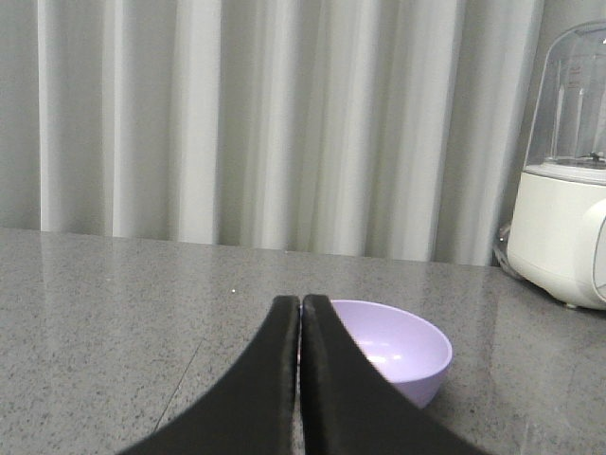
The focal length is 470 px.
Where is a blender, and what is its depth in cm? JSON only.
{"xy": [567, 228], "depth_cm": 60.0}
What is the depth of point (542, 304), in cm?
63.0
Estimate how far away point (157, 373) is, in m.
0.401
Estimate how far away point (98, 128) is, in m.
0.819
